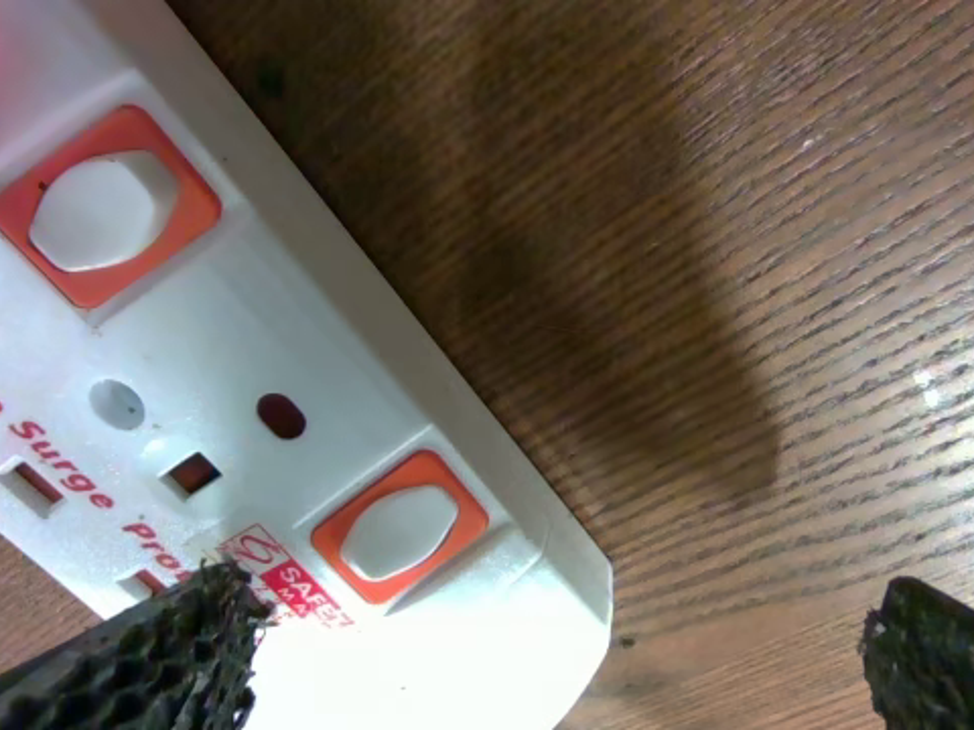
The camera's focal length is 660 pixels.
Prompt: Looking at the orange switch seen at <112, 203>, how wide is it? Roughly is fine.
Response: 2 cm

